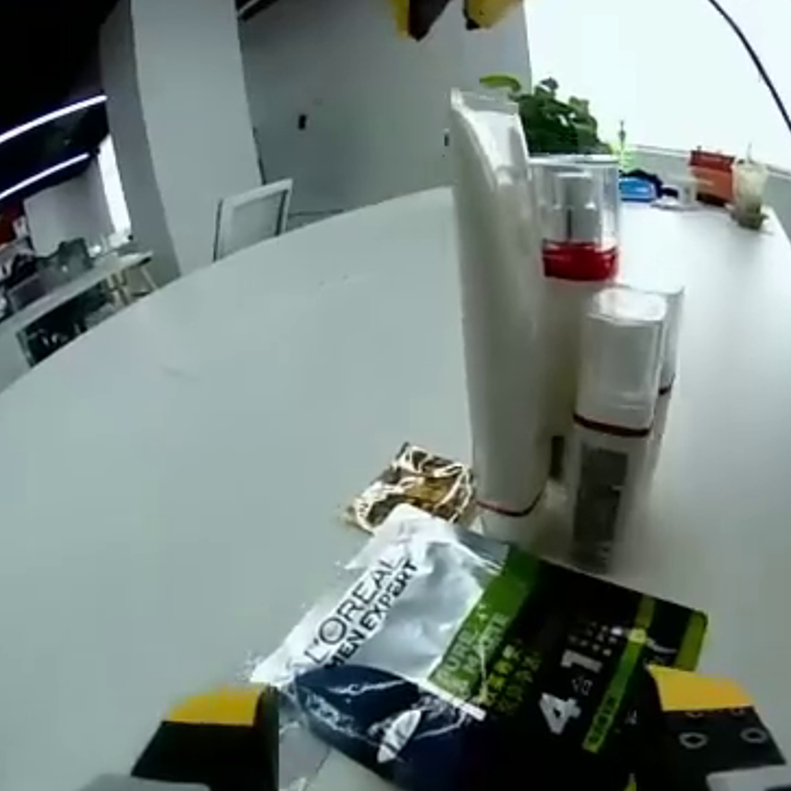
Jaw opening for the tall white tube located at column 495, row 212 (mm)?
That'd be about 25 mm.
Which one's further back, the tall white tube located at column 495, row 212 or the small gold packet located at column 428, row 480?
The small gold packet is further away.
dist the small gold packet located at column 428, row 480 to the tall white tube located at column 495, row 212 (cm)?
Roughly 16.0 cm in a straight line.
